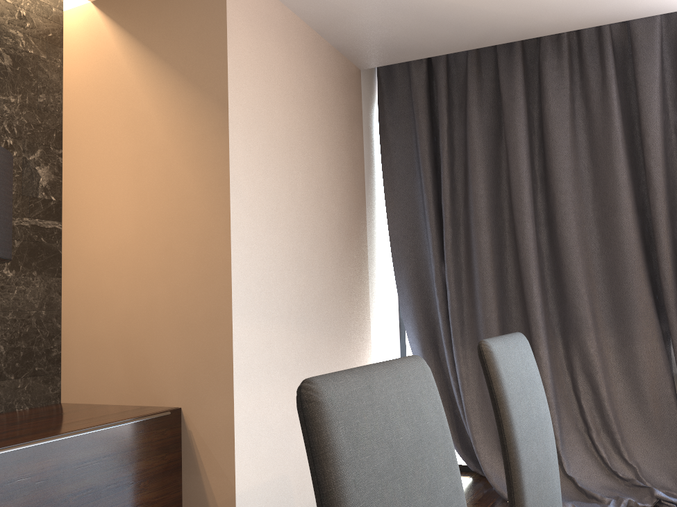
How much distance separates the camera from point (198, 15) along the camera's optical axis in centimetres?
260

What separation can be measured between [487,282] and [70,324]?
212 cm

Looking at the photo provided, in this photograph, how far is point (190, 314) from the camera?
8.25 ft

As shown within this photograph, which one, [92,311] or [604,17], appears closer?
[92,311]

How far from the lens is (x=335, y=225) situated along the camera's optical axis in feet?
10.7

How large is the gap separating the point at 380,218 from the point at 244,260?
5.00ft

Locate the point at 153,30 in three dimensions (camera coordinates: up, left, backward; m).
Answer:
(0.96, 0.79, -2.72)

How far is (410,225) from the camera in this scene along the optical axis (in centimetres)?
388

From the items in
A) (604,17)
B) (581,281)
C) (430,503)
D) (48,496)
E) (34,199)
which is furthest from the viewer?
(581,281)

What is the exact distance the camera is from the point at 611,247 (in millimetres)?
3283

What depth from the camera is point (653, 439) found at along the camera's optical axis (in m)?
3.15

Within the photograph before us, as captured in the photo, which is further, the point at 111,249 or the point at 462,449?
the point at 462,449

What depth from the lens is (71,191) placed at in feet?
9.59

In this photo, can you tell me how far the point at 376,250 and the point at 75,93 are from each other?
5.89ft

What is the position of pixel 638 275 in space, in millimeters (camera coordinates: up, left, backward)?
(-119, -1645, -3202)

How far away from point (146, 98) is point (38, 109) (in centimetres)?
54

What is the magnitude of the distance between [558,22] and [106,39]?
7.25ft

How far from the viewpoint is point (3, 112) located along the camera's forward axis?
2.75 meters

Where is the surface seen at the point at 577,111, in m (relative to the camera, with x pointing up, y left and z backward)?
(0.83, -1.39, -3.44)

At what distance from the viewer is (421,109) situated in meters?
3.78

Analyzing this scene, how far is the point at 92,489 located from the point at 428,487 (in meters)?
1.66

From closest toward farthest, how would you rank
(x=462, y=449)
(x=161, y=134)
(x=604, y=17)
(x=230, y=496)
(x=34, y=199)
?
(x=230, y=496)
(x=161, y=134)
(x=34, y=199)
(x=604, y=17)
(x=462, y=449)

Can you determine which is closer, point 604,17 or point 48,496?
point 48,496
